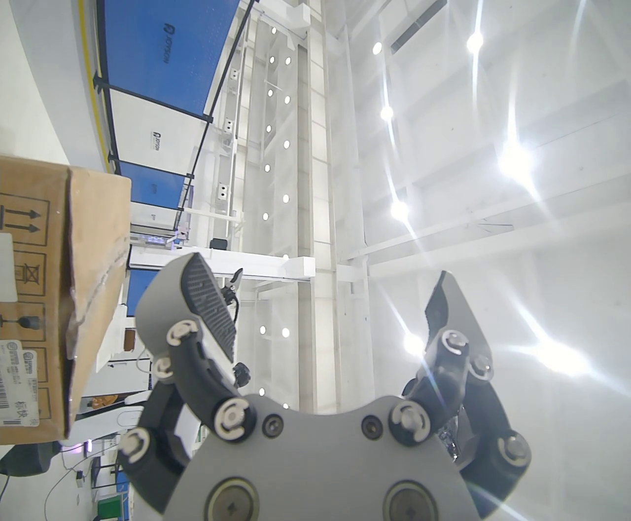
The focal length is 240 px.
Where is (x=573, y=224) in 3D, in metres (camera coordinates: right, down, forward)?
(3.436, -0.484, 2.999)

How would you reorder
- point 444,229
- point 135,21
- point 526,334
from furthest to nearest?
point 444,229
point 526,334
point 135,21

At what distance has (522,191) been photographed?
3433 mm

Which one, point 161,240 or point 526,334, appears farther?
point 161,240

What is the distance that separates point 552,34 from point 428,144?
2.381m

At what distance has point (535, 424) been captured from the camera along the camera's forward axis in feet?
10.052

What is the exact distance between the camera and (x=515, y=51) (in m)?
3.326

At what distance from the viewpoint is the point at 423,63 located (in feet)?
14.926

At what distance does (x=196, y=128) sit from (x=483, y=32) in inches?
195.37

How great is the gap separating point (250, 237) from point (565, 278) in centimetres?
679.1

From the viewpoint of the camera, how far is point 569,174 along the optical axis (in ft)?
9.875

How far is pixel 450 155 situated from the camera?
418.4 centimetres

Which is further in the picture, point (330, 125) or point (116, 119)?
point (330, 125)

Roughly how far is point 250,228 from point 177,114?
4457 mm

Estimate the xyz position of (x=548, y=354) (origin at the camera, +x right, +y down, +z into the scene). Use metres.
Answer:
(3.166, 1.340, 3.097)

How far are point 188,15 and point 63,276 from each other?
2.605 m

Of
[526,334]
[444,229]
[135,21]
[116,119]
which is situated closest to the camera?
[135,21]

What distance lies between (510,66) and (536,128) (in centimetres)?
116.5

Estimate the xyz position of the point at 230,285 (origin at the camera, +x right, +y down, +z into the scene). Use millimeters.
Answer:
(-206, 56, 522)

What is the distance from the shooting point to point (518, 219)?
3541mm

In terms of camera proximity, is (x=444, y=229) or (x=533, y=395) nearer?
(x=533, y=395)

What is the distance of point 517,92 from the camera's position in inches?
132.89

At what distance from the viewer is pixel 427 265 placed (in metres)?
4.456
